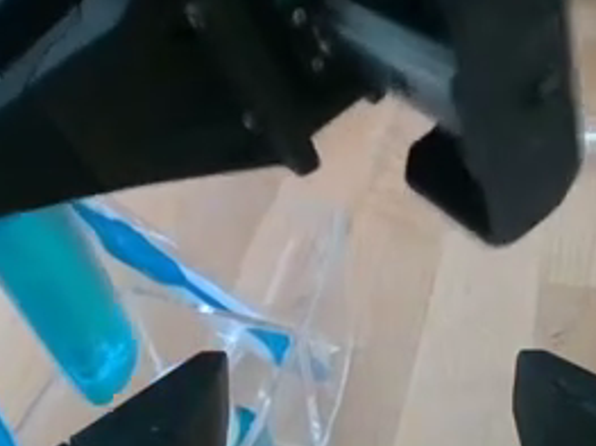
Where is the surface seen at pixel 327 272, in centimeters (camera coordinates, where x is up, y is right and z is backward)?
(-2.4, 1.4, -34.7)

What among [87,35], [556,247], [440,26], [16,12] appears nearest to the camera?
[440,26]

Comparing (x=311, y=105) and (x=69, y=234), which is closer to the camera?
(x=311, y=105)

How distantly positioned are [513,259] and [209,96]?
0.235m

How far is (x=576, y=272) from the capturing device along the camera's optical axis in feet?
1.076

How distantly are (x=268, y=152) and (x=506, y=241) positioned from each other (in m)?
0.053

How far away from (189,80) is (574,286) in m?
0.242

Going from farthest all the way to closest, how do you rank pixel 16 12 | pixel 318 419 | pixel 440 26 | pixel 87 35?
pixel 318 419, pixel 16 12, pixel 87 35, pixel 440 26

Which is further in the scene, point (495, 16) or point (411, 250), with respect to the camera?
point (411, 250)

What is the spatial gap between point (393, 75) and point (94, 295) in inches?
4.10

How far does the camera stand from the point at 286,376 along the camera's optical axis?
304mm

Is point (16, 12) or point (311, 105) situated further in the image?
point (16, 12)

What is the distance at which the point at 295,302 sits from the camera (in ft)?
1.102

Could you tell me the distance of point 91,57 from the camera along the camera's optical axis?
12.5cm

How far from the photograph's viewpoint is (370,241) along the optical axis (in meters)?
0.358

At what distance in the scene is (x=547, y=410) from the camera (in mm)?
93

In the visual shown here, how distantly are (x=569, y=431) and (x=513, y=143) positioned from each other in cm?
3.8

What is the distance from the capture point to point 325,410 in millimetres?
292

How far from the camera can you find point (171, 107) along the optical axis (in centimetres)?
13.6

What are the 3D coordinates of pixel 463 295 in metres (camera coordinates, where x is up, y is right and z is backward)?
(-0.033, 0.074, -0.326)

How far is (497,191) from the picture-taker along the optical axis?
102 mm

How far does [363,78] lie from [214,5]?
0.028m

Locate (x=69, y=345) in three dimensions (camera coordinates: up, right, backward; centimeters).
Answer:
(-3.0, -5.7, -18.1)
